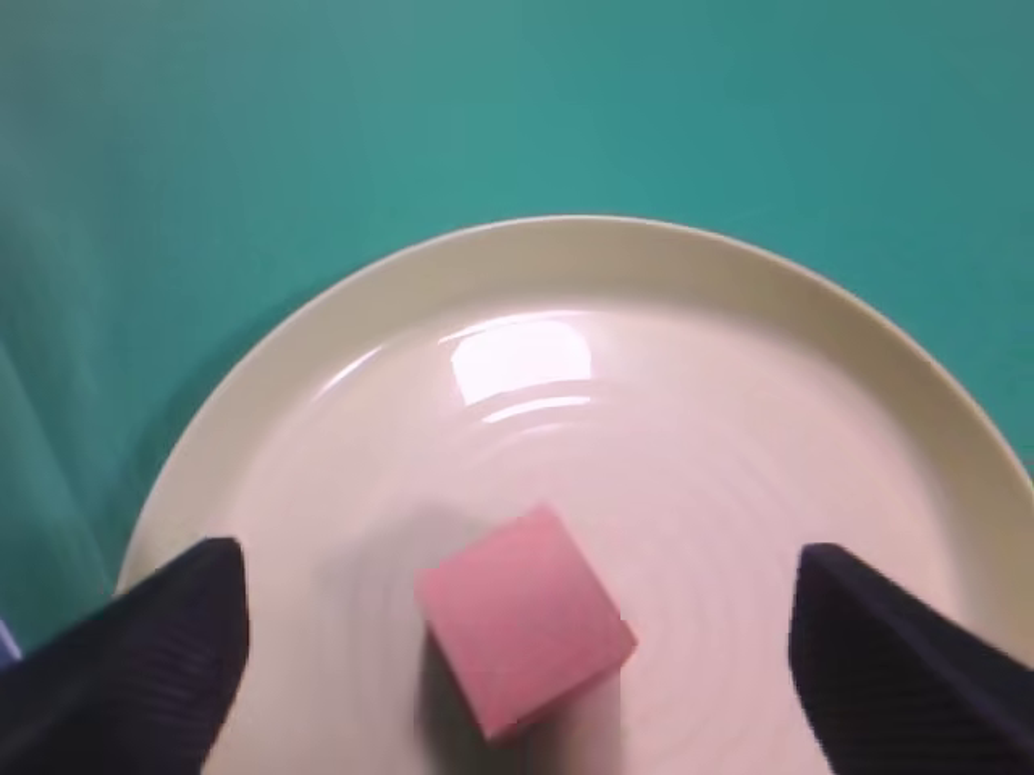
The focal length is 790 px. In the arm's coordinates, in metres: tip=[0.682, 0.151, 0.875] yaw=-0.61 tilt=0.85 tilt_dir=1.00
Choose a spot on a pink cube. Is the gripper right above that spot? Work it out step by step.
Pink cube: pixel (522, 619)
Where the gripper would land: (516, 557)
Offset right in the image ≈ 0.002 m
Offset up in the image ≈ -0.011 m
Image right, in the arm's axes = (cos(yaw), sin(yaw)) = (cos(-0.61), sin(-0.61)) = (0.820, -0.573)
Image up, in the arm's axes = (-sin(yaw), cos(yaw)) = (0.573, 0.820)
Move = offset right × image right + offset up × image up = 0.002 × (0.820, -0.573) + (-0.011) × (0.573, 0.820) = (-0.005, -0.010) m
Goal = tip + move = (0.682, 0.151) + (-0.005, -0.010) = (0.677, 0.141) m
Distance to move = √((-0.005)² + (-0.010)²) = 0.011 m
Lined up (within 0.02 m)? 0.011 < 0.02, so yes
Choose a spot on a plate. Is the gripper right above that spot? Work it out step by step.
Plate: pixel (729, 323)
Where the gripper would land: (516, 557)
Offset right in the image ≈ 0.055 m
Offset up in the image ≈ 0.066 m
Image right, in the arm's axes = (cos(yaw), sin(yaw)) = (cos(-0.61), sin(-0.61)) = (0.820, -0.573)
Image up, in the arm's axes = (-sin(yaw), cos(yaw)) = (0.573, 0.820)
Move = offset right × image right + offset up × image up = 0.055 × (0.820, -0.573) + 0.066 × (0.573, 0.820) = (0.083, 0.023) m
Goal = tip + move = (0.682, 0.151) + (0.083, 0.023) = (0.765, 0.174) m
Distance to move = √(0.083² + 0.023²) = 0.086 m
Lined up (within 0.02 m)? 0.086 ≥ 0.02, so no
